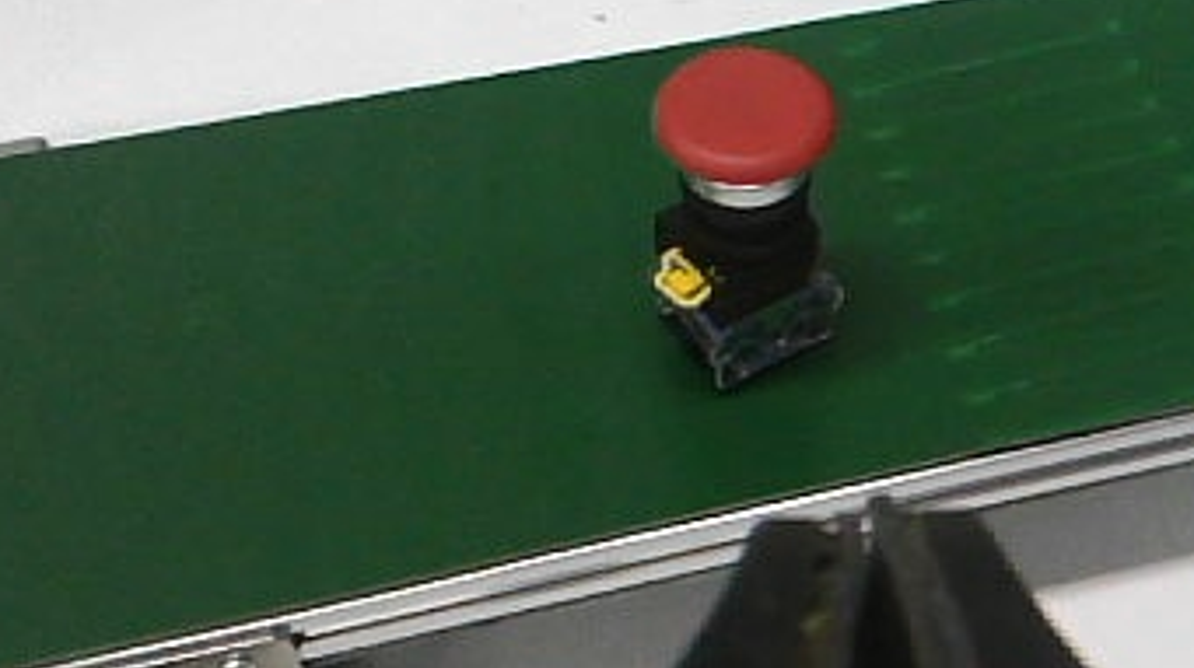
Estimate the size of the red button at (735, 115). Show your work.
True size ≈ 3.5 cm
Edge pixels: (656, 115), (835, 115)
Size in pixels = 835 - 656 = 179 px
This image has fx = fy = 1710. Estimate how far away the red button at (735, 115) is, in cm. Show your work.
Depth = focal length * true size / size in pixels = 1710 * 3.5 / 179 = 33.4 cm
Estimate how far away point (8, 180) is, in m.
0.436
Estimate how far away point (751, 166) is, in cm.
33.4
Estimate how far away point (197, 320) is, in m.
0.410
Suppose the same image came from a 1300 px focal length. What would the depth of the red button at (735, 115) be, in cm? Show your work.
Depth = focal length * true size / size in pixels = 1300 * 3.5 / 179 = 25.4 cm
